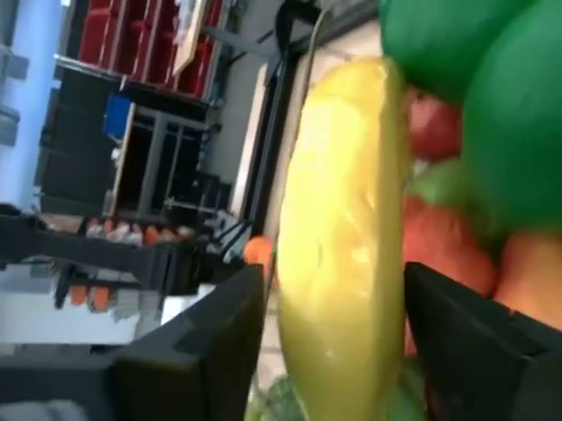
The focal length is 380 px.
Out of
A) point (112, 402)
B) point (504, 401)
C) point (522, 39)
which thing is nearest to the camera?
point (112, 402)

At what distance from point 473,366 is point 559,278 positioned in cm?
9.6

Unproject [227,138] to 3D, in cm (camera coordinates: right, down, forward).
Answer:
(-54.8, -74.7, 395.6)

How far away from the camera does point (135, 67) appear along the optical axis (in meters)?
4.002

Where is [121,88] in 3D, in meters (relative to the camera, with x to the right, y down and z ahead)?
(-1.679, -1.289, 4.039)

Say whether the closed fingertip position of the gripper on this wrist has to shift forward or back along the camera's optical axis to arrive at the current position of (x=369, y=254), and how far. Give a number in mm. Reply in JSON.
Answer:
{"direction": "back", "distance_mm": 22}

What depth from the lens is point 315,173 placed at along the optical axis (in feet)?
0.317

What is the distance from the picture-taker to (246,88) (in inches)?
144.26

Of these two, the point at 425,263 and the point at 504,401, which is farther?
the point at 425,263

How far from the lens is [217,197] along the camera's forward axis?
3626 millimetres

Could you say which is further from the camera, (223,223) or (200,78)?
(200,78)

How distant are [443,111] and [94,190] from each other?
445.7 cm

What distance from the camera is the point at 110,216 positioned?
3937 mm

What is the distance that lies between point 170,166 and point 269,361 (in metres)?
3.920

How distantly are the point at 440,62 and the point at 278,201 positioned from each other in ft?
1.397

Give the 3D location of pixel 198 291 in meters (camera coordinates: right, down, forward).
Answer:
(-0.126, 0.125, 0.585)

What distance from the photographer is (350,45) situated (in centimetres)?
46.3

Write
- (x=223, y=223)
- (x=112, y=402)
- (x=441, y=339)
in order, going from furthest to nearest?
(x=223, y=223)
(x=441, y=339)
(x=112, y=402)

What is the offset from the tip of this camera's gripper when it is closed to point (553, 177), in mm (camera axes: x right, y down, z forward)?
(72, -30, 8)

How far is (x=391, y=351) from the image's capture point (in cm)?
8.5

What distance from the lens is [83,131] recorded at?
4.071 metres

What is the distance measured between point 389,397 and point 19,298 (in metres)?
5.441

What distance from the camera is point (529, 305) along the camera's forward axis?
13.7cm

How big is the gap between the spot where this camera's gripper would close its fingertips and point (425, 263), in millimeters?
73

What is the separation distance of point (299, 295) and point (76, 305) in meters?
2.702

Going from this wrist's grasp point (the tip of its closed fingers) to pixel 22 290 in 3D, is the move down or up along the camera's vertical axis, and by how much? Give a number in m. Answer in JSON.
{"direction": "down", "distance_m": 0.914}

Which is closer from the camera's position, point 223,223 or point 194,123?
point 223,223
